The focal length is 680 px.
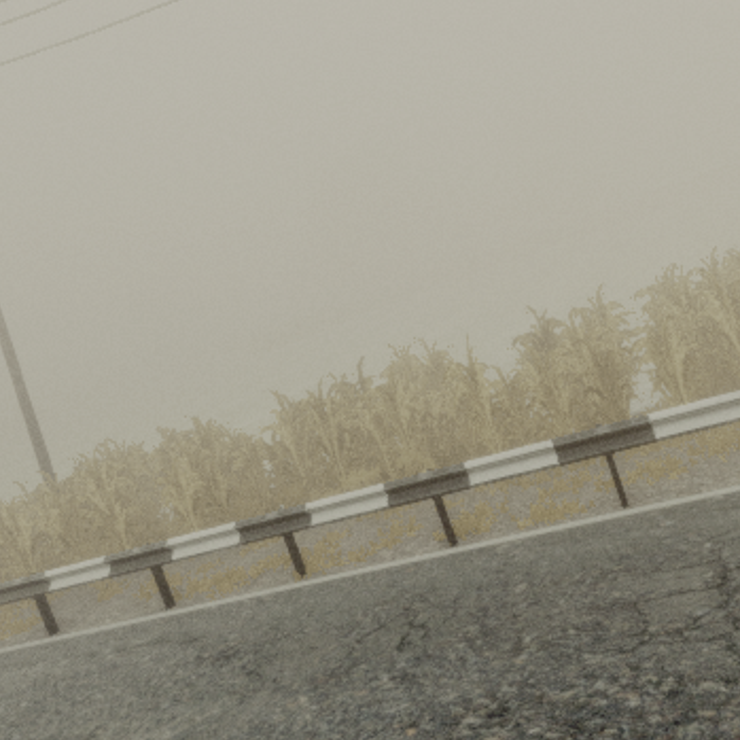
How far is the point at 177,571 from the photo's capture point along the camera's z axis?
10.9 m

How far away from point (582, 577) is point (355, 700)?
2197 mm

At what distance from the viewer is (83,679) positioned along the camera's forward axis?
774cm

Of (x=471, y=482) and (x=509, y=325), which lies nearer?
(x=471, y=482)

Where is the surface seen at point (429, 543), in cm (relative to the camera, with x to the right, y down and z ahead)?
(73, 210, 848)

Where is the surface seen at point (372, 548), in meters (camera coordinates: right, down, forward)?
(0.03, 2.25, 8.86)

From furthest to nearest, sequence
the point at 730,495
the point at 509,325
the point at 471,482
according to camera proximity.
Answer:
1. the point at 509,325
2. the point at 471,482
3. the point at 730,495

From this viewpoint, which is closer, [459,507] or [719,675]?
[719,675]

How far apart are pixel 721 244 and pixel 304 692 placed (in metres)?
28.6

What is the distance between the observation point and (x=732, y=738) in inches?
153

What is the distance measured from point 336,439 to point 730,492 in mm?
6183

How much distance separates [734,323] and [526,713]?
6.86 m

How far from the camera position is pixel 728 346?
410 inches

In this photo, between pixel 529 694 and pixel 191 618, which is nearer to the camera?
pixel 529 694

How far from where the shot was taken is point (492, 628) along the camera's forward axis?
19.0 ft

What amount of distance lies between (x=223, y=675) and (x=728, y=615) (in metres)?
4.45

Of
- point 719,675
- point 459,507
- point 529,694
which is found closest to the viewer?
point 719,675

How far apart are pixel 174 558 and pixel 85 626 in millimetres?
2168
